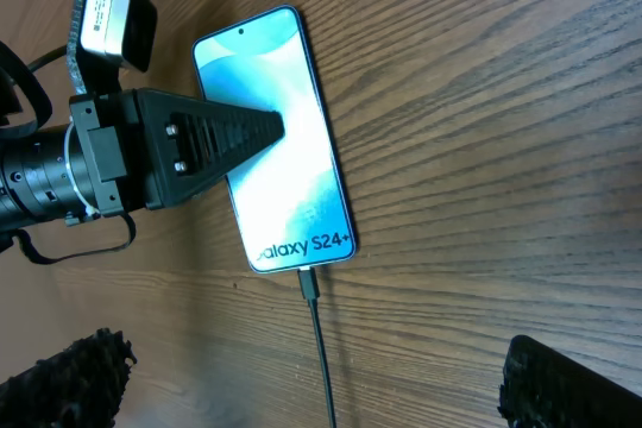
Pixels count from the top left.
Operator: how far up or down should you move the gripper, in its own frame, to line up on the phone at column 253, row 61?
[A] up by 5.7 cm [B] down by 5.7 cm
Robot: A
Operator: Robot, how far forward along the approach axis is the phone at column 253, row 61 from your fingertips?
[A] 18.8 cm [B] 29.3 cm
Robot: A
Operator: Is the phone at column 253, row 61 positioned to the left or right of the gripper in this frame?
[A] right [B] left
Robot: B
